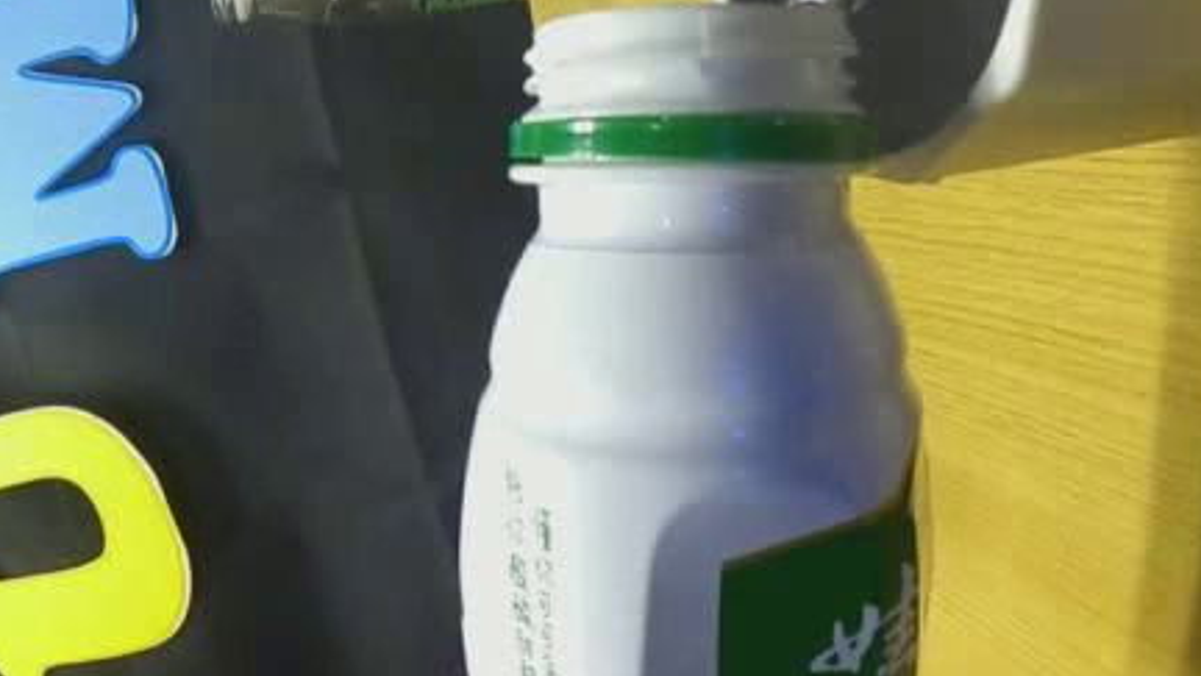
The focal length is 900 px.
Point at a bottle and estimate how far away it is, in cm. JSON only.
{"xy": [693, 532], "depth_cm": 8.3}
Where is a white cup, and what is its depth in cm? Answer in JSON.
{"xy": [1041, 65], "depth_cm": 8.6}
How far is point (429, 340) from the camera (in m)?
0.779
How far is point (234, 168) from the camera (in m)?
0.689
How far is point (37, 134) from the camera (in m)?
0.606
